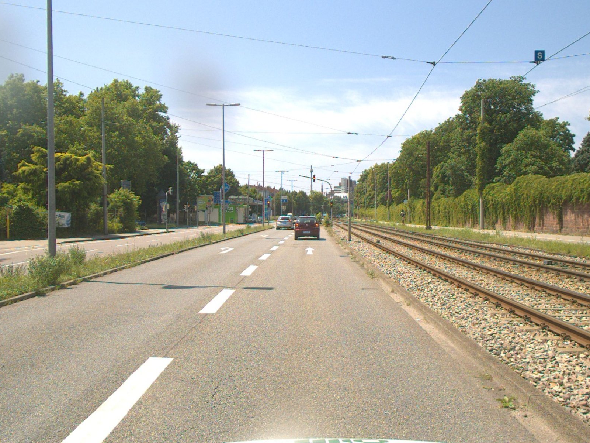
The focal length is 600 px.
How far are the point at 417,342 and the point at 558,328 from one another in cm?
192

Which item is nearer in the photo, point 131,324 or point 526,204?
point 131,324

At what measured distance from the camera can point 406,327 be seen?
309 inches

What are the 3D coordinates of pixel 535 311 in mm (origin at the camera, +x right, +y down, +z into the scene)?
(3390, 1203, 8320)

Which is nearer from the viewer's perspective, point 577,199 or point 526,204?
point 577,199

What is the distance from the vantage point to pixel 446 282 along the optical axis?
12.4 m

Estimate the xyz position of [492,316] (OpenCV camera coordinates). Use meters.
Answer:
(2.85, 1.31, 8.53)

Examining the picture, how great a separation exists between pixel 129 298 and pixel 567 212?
30.5 metres

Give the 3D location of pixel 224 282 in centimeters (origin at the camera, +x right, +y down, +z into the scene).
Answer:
(-153, 127, 1305)

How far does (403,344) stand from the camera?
6.90 metres

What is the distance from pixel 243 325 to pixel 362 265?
10164 millimetres

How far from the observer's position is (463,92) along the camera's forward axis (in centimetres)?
6154

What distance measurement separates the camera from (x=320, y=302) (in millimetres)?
10038

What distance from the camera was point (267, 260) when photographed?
65.7ft

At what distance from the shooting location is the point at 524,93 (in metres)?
56.7

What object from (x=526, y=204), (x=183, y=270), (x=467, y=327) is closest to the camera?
(x=467, y=327)

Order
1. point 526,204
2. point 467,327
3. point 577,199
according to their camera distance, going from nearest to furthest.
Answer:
point 467,327, point 577,199, point 526,204

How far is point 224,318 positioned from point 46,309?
122 inches

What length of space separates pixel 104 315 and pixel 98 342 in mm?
1814

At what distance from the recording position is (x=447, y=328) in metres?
7.59

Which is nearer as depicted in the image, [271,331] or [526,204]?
[271,331]

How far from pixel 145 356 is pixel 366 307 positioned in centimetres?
434

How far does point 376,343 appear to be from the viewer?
705 cm
